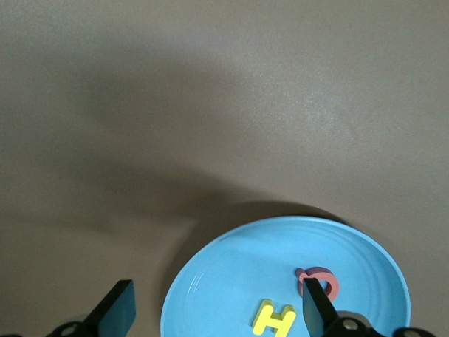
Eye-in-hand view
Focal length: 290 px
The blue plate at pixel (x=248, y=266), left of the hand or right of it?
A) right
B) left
A) right
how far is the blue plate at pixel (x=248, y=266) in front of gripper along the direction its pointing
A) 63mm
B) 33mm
A) 63mm
